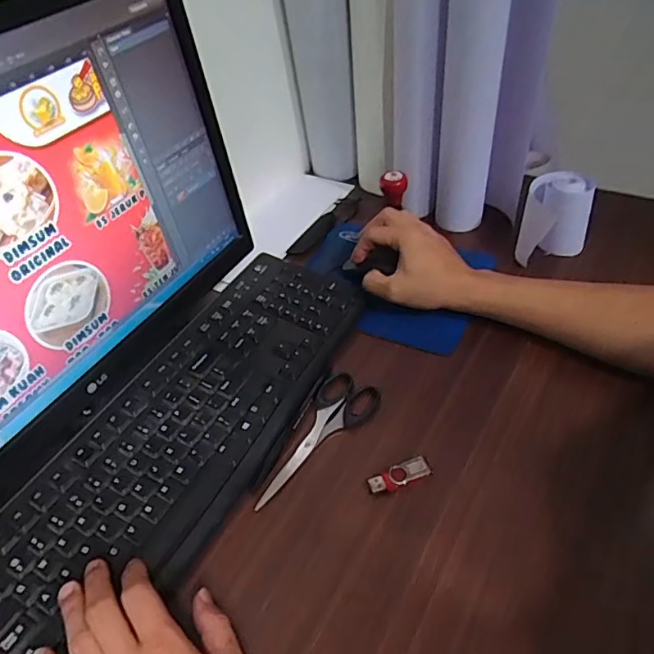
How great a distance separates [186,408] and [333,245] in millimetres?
314

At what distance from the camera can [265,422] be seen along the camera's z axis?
1.577ft

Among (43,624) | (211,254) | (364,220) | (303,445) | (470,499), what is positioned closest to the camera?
(43,624)

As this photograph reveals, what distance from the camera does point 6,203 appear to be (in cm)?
34.8

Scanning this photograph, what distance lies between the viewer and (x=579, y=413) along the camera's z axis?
487mm

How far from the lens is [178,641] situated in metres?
0.33

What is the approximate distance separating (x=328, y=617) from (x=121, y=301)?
0.970 ft

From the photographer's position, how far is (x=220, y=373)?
0.52 metres

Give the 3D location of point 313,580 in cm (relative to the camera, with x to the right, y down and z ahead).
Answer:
(-1.0, 19.0, 39.7)

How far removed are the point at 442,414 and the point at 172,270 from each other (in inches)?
11.18

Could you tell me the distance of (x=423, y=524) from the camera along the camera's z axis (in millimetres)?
420

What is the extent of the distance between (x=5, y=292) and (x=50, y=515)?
0.605 feet

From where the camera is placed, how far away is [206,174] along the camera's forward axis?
0.49m

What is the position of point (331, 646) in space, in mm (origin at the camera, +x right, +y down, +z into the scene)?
(3, 220, 365)

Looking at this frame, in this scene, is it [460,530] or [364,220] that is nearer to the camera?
[460,530]

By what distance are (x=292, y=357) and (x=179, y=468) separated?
152 millimetres

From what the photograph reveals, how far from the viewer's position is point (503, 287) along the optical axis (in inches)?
20.83

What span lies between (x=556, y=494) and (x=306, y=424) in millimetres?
220

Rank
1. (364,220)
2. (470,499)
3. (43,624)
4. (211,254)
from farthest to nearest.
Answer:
(364,220)
(211,254)
(470,499)
(43,624)

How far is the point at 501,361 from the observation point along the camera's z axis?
530 mm

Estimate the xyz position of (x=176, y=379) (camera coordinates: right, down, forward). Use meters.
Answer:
(-0.145, 0.051, 0.511)

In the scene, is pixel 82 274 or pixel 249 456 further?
pixel 249 456

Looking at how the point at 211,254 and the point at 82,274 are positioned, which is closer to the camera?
the point at 82,274
